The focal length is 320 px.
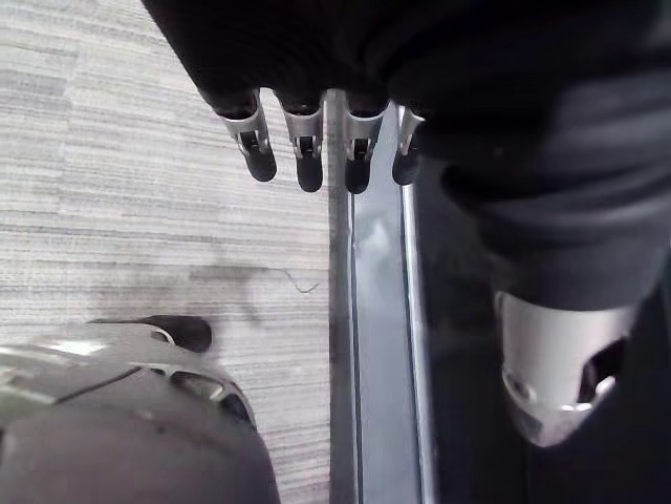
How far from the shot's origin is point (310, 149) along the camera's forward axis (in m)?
0.163

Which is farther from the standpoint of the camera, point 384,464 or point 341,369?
point 341,369

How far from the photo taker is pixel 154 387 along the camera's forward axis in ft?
0.618

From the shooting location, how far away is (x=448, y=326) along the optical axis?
1.883 ft

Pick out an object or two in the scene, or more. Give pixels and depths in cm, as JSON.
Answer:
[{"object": "floor", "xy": [126, 156], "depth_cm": 57.9}]

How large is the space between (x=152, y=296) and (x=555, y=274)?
0.613 meters

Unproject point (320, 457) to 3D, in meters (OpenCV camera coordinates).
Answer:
(-0.048, 0.367, 0.595)

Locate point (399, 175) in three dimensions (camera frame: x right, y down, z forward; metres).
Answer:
(0.030, -0.046, 0.175)

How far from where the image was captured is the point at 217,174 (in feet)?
2.063

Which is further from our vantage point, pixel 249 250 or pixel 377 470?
pixel 249 250

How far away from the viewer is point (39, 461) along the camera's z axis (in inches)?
4.77

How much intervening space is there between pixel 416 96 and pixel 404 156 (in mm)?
99

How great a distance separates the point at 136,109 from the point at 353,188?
0.620m

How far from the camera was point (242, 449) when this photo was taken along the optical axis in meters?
0.186

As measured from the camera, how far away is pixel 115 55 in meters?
0.609

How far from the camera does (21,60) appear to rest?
0.550 metres

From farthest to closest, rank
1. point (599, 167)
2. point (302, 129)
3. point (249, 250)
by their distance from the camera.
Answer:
point (249, 250) → point (302, 129) → point (599, 167)

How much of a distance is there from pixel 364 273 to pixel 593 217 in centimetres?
49.8
